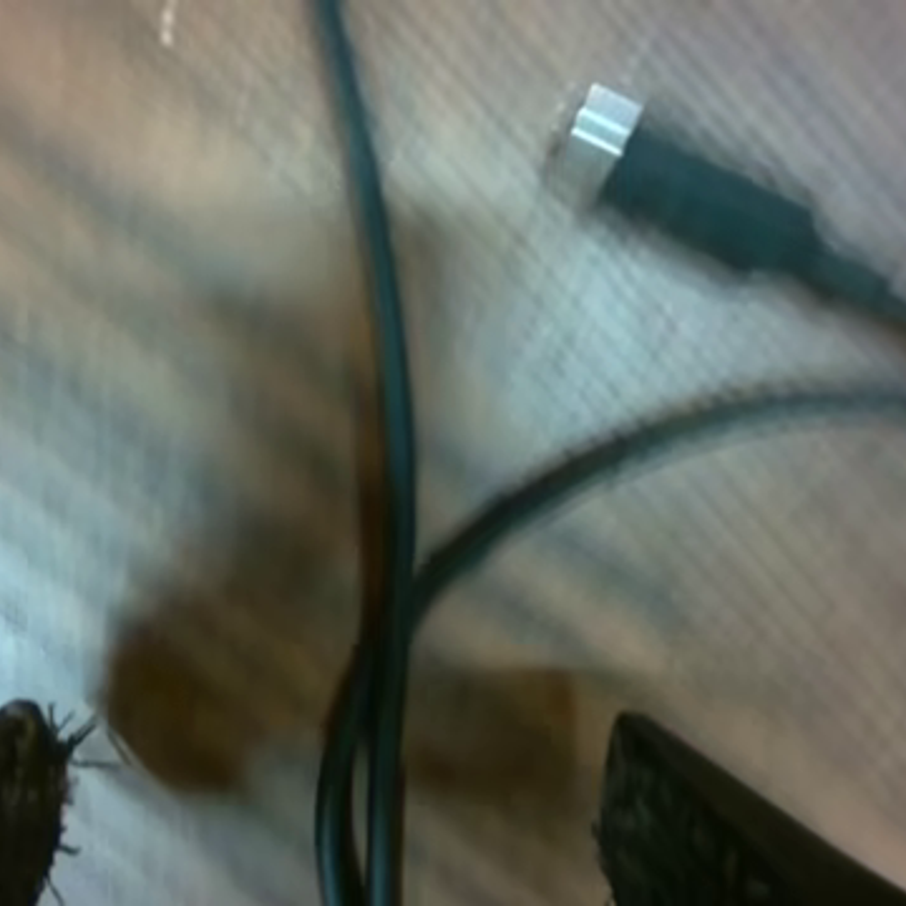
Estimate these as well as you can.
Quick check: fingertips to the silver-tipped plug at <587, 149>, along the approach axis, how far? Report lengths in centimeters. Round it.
Still 3 centimeters.

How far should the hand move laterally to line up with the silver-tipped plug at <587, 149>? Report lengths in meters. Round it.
Estimate: 0.03 meters to the right.

